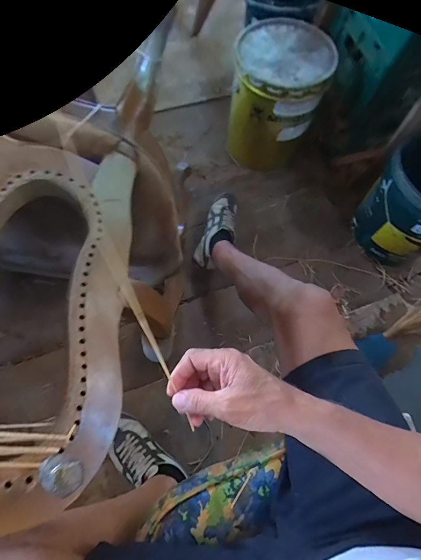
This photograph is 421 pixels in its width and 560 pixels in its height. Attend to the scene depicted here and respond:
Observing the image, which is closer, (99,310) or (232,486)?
(99,310)

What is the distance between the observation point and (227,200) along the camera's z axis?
3.294ft

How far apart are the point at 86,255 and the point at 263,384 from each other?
275mm

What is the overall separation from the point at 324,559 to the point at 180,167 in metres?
1.001

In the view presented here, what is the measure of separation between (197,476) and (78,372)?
27.8 centimetres

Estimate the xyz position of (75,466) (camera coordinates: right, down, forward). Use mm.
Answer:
(-97, 134, 222)

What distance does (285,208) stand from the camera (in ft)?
3.563

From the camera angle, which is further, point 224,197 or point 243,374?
point 224,197

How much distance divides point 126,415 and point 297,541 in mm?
494

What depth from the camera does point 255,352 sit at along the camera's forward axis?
2.817ft

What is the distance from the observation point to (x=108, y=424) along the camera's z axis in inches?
13.44

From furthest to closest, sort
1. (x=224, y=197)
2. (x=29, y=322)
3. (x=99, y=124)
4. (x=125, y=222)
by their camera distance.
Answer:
1. (x=224, y=197)
2. (x=29, y=322)
3. (x=99, y=124)
4. (x=125, y=222)

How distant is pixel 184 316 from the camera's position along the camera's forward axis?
0.904 meters

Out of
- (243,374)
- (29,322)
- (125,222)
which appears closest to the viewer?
(243,374)

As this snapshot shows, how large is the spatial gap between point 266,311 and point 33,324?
67.1 cm

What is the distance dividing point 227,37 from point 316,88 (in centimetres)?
70.9

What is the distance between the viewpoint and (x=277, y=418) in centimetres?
30.3

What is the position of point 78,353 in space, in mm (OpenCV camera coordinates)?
(-152, 85, 354)

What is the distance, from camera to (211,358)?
332mm

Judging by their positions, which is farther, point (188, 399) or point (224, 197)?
point (224, 197)

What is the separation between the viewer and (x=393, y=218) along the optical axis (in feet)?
2.866

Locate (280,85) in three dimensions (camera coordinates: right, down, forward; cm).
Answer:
(19.6, -54.6, 86.0)

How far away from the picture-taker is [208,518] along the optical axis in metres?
0.436
